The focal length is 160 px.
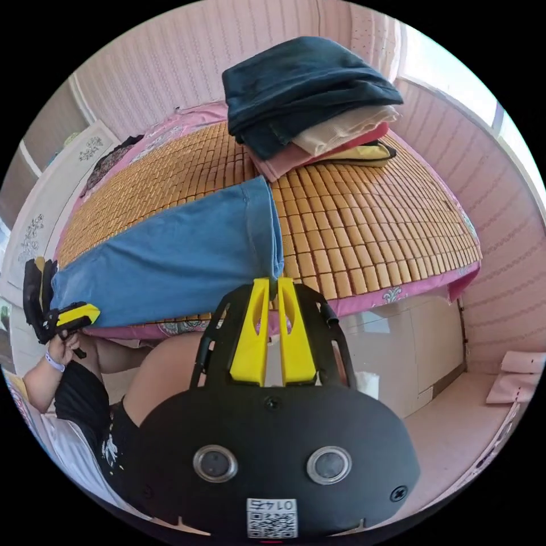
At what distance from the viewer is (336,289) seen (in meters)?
0.24

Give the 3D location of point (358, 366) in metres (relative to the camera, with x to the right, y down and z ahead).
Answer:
(0.421, 0.428, 0.638)

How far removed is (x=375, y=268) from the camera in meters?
0.24

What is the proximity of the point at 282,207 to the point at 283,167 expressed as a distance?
8.7 cm

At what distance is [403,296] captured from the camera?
0.26m

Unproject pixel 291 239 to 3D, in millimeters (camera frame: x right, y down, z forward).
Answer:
(35, -68, 272)

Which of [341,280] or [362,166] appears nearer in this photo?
[341,280]

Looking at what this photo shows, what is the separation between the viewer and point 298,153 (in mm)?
252

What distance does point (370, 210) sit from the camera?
10.87 inches

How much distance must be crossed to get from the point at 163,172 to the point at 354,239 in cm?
66.4

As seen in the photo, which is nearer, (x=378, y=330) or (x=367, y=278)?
(x=367, y=278)

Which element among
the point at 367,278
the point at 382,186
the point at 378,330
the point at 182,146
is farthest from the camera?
the point at 378,330

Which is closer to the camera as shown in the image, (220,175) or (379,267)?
(379,267)

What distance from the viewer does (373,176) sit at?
0.32 meters

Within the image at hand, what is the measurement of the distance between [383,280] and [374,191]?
221 mm

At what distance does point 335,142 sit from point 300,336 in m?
0.33

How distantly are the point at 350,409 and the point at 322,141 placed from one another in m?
0.34

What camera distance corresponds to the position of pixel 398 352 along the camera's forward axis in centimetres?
62.5

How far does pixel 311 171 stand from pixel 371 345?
0.79 meters

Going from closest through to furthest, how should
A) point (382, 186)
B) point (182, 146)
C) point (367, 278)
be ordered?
point (367, 278) < point (382, 186) < point (182, 146)

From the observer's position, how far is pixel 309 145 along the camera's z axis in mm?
218

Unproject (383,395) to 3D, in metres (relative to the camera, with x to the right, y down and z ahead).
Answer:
(0.573, 0.601, 0.561)

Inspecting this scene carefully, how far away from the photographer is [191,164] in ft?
1.34
